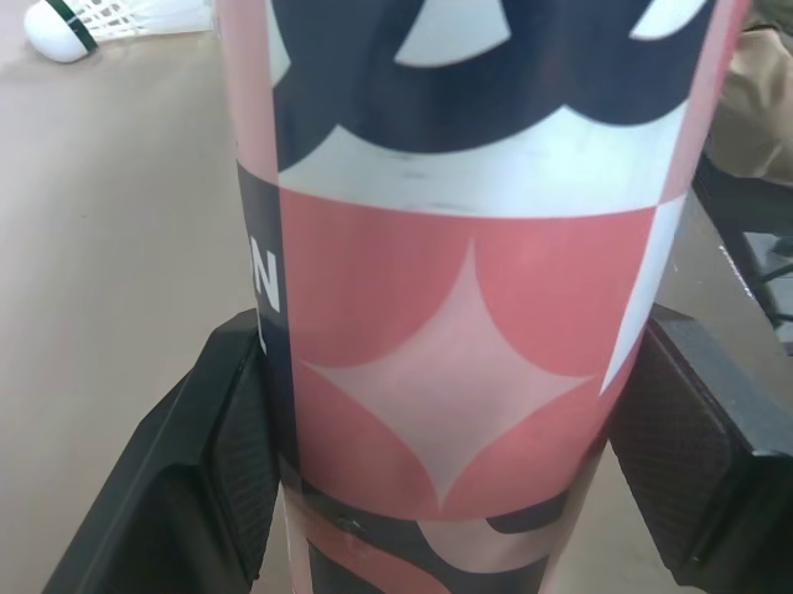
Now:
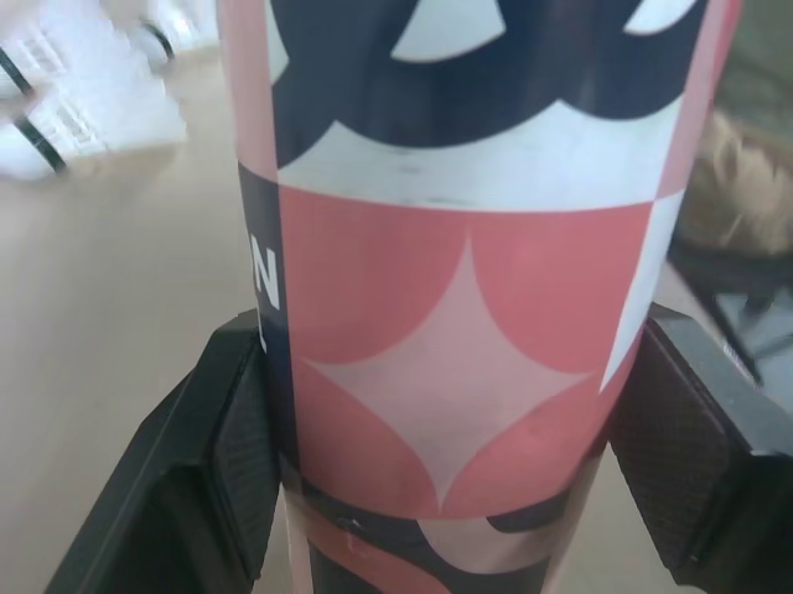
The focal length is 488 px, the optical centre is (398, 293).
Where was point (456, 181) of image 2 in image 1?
moved
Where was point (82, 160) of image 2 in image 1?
[111, 43]
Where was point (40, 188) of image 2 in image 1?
[74, 70]
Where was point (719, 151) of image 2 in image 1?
[767, 70]
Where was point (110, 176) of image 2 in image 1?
[140, 61]
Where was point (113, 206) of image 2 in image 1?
[145, 89]
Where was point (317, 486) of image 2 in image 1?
on the gripper
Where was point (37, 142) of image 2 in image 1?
[68, 22]
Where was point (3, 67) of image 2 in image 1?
out of view
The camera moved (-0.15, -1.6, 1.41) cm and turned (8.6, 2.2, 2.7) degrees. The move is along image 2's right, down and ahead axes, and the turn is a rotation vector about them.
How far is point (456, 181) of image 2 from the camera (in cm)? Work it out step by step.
In image 1: it moved, so can't triangulate
Depth ≈ 5.0 cm
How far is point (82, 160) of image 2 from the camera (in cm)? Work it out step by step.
In image 1: (111, 43)
Lens distortion: small
Without the rotation = (111, 43) rotated by (-8.6, -2.2, -2.7) degrees = (94, 138)
Disparity in y = 138 − 160 = -22 px
Pixels from centre = 138 − 293 = -155 px
Depth = (focal length × move down − pixels from centre × move ahead) / disparity = (488 × (-1.6) − (-155) × 1.41) / (-22) = (-780.8 − (-218.55)) / (-22) = -562.25 / (-22) = 25.6 cm
